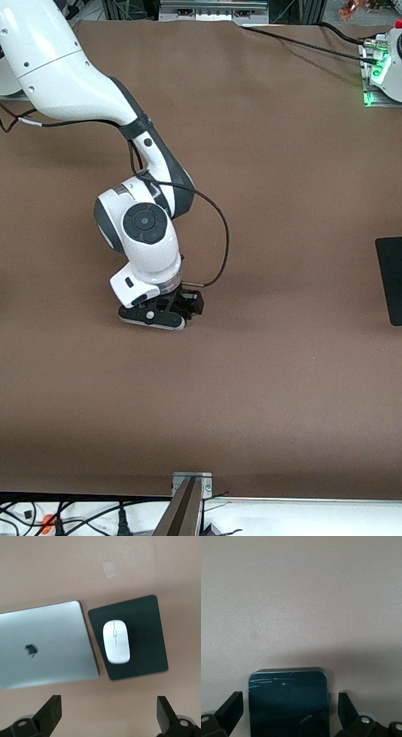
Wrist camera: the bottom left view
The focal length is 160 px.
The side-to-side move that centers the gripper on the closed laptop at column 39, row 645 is 7.6 in to the left.
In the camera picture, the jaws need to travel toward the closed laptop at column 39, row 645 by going up.
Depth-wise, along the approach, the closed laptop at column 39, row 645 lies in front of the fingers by 9.6 in.
